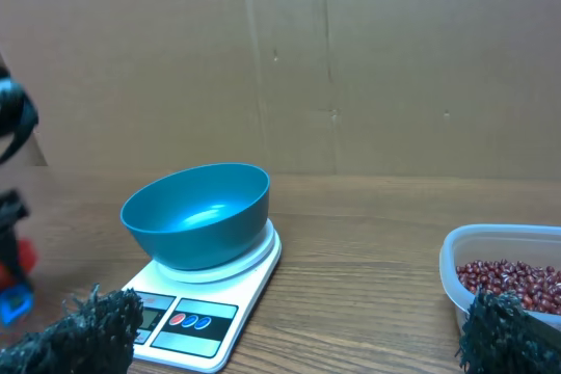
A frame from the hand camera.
the deep bright-blue round bowl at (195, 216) L-R distance from jaws:
left 15.2 cm
the scale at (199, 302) lateral side relative to the gripper:
left
end effector to the scale axial:
18.7 cm
jaw tips to the deep bright-blue round bowl forward along the gripper's pointing direction:
32.3 cm
